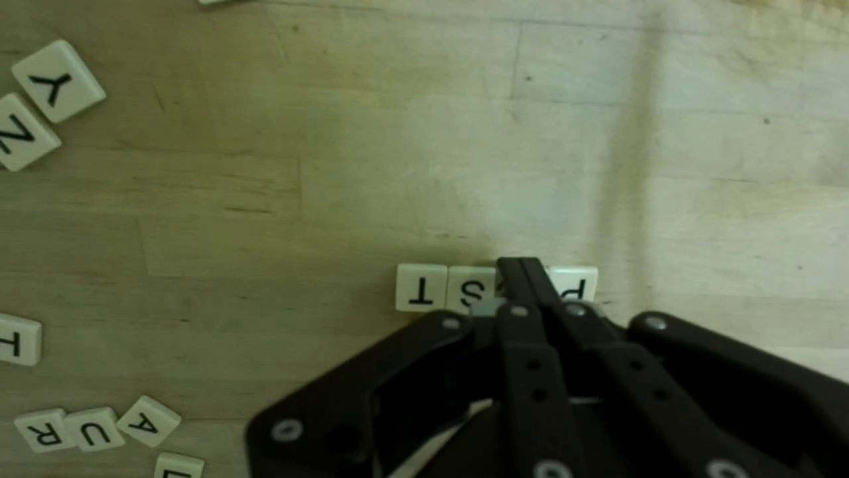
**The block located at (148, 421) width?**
Maybe 0.02 m.

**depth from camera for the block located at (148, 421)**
About 0.20 m.

